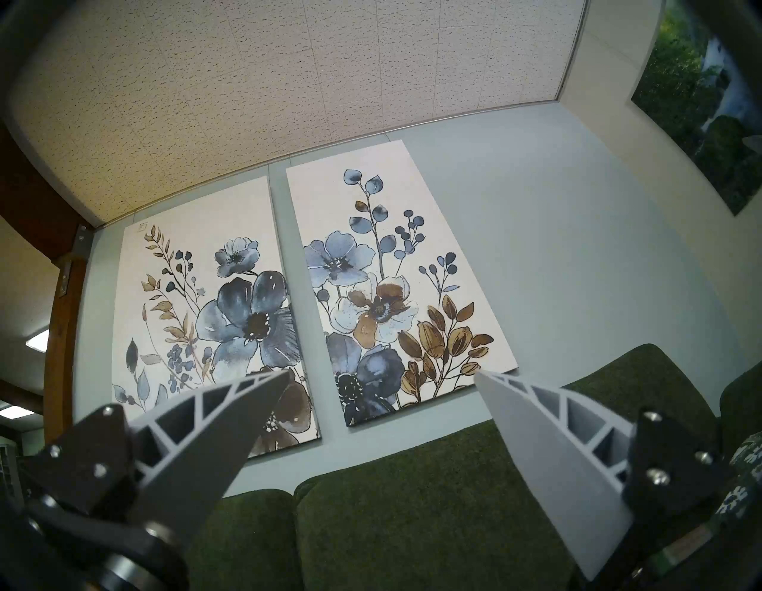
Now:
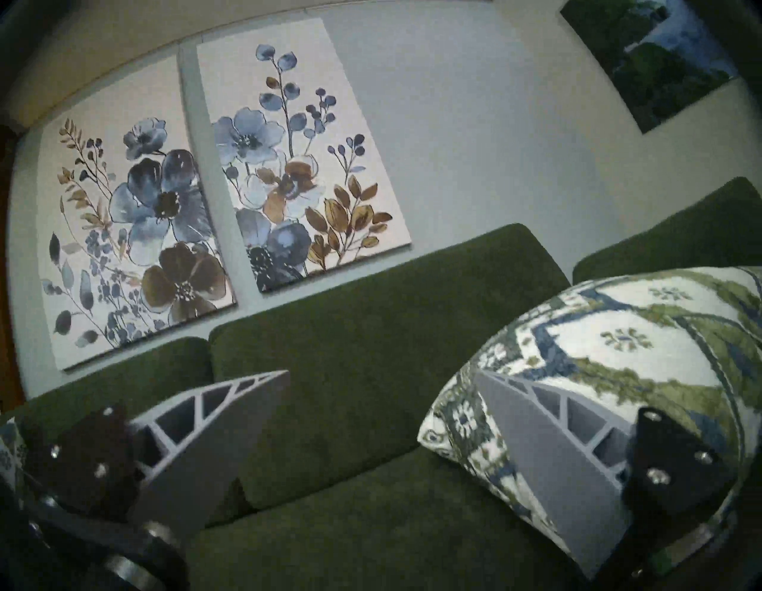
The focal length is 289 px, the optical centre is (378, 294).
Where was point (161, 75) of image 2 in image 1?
[252, 194]
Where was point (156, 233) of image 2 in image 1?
[242, 355]
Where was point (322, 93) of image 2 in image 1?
[410, 214]
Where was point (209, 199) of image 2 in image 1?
[298, 322]
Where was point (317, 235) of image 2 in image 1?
[411, 362]
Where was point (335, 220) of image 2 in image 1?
[430, 345]
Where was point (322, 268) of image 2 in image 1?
[417, 400]
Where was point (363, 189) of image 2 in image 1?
[459, 309]
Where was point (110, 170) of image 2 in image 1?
[199, 286]
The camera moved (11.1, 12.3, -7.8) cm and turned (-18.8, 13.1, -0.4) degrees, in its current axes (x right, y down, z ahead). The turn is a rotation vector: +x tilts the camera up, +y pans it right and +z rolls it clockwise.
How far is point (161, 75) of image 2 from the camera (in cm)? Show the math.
Match in image 1: (252, 194)
Lens distortion: too large to triangulate
Depth ≈ 102.8 cm
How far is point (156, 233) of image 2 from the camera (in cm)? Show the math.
Match in image 1: (242, 355)
Lens distortion: too large to triangulate
Depth ≈ 97.5 cm
